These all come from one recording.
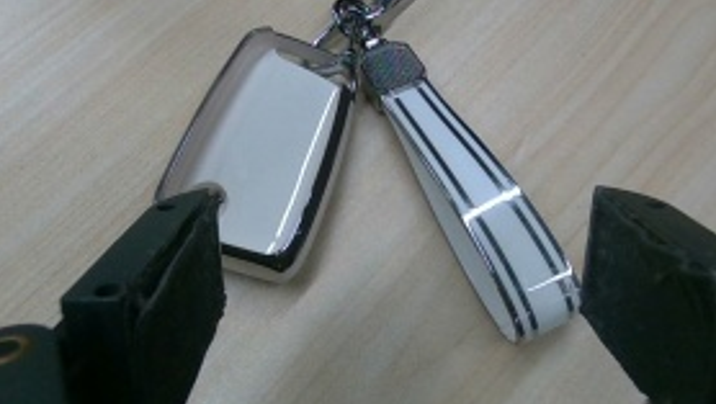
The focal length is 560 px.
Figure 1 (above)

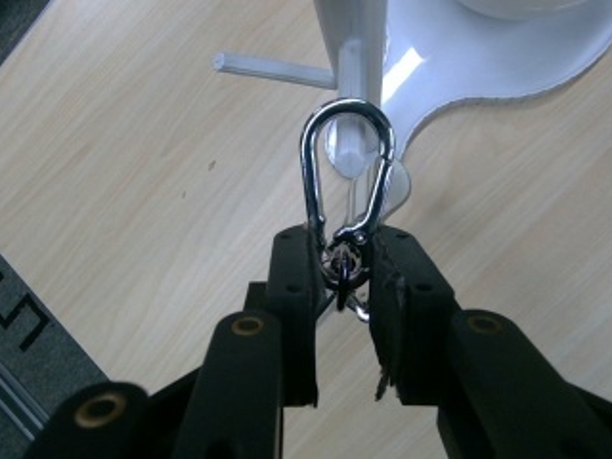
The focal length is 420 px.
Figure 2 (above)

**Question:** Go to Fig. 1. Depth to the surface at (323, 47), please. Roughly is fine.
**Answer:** 7 inches

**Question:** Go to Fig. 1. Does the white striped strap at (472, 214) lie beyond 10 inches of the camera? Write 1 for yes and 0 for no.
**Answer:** 0

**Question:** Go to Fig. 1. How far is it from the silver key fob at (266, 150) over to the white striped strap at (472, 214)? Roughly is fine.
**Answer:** 2 inches

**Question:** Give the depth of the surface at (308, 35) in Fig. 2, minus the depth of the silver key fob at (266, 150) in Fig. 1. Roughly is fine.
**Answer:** 7 inches

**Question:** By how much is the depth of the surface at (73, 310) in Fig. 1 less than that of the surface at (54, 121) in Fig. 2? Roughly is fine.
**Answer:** 11 inches

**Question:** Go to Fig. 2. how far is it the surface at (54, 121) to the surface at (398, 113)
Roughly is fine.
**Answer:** 11 inches

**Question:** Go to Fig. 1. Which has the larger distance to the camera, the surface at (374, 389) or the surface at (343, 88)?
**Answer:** The surface at (343, 88)

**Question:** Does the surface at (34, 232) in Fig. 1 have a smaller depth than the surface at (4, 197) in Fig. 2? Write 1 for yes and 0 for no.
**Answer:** 1

